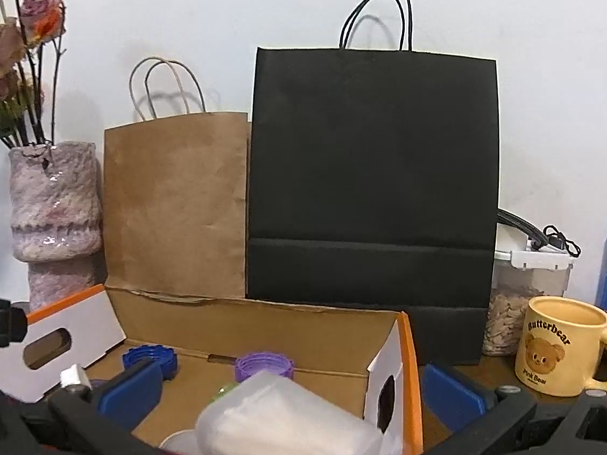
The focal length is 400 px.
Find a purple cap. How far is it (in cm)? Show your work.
Location: (267, 357)
Edges: (234, 368), (293, 363)
Size in the image = √((293 - 234)² + (368 - 363)²) = 59 px
Real size ≈ 5.4 cm
Depth = focal length · real size / size in the image = 400 · 5.4 / 59 = 36.6 cm
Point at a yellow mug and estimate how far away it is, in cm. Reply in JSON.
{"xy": [566, 333], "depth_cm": 30.7}
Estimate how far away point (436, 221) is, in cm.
37.9
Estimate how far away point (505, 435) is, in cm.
6.9
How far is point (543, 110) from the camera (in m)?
0.439
